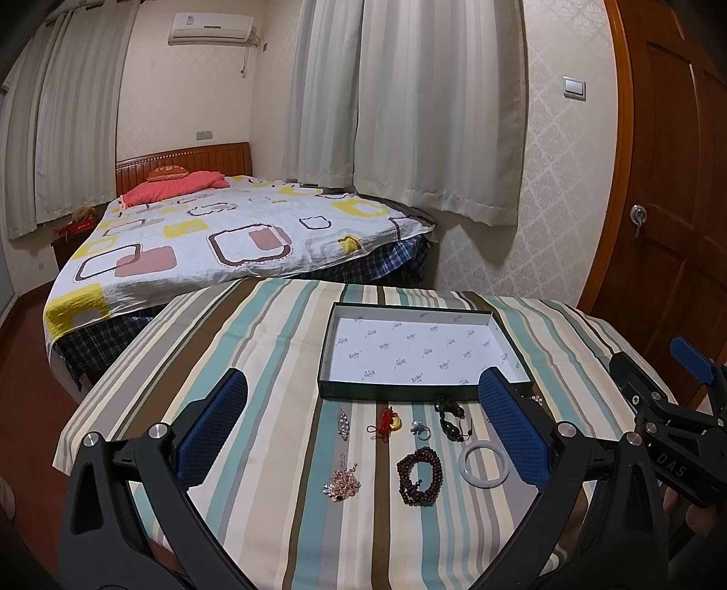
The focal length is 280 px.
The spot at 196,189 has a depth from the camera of 176.6 centimetres.
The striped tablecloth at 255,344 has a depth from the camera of 45.5 centimetres.
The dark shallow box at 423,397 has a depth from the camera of 36.8 centimetres.
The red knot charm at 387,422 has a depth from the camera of 33.0 centimetres.
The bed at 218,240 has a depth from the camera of 79.6 centimetres.
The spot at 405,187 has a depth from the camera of 115.0 centimetres.
